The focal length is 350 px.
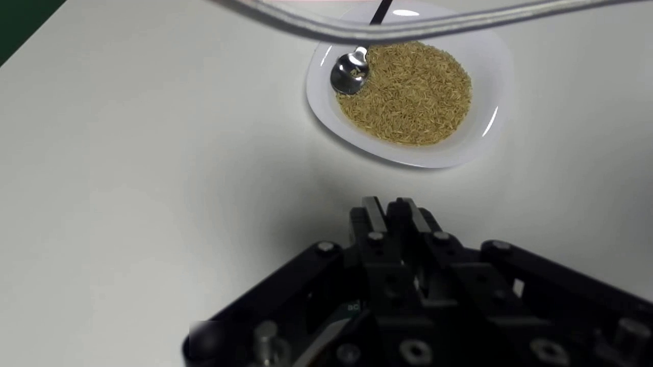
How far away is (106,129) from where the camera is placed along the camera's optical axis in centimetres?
38.9

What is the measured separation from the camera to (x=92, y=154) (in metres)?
0.377

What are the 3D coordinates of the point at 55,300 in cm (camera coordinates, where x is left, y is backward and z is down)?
(24.2, -31.9, 10.7)

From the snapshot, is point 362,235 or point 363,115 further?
point 363,115

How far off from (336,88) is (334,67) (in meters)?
0.027

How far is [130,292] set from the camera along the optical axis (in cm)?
32.2

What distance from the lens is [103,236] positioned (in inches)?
13.45

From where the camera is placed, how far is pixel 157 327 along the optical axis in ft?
1.017

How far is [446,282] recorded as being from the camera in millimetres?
107

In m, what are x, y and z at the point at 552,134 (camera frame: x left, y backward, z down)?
(-0.254, -0.384, -0.054)

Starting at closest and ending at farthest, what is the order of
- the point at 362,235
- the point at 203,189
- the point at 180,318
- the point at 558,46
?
the point at 362,235 < the point at 180,318 < the point at 203,189 < the point at 558,46

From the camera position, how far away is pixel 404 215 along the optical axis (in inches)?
5.75

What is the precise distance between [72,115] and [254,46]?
223 mm

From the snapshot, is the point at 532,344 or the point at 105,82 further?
the point at 105,82

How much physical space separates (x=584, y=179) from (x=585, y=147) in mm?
40

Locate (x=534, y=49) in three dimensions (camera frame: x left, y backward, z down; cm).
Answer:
(-26.2, -43.0, -16.4)

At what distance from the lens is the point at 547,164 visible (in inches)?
14.54

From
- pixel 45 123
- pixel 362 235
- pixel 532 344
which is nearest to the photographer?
pixel 532 344

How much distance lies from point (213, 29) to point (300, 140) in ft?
0.657

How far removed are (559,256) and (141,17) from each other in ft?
1.824

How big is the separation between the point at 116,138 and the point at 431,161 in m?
0.336

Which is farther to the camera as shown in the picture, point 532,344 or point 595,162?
point 595,162

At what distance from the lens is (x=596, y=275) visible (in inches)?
12.74
